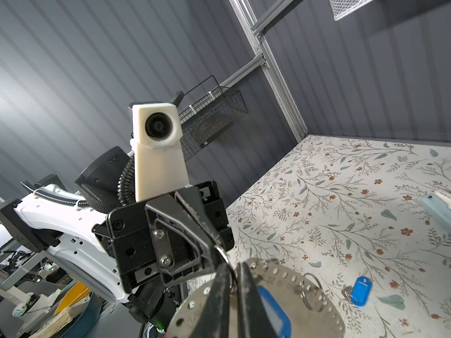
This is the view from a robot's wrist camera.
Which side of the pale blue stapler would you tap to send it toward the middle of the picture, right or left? Right
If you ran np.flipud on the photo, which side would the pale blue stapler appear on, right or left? Right
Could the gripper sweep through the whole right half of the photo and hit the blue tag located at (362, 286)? Yes
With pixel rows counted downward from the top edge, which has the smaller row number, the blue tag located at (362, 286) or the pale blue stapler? The pale blue stapler
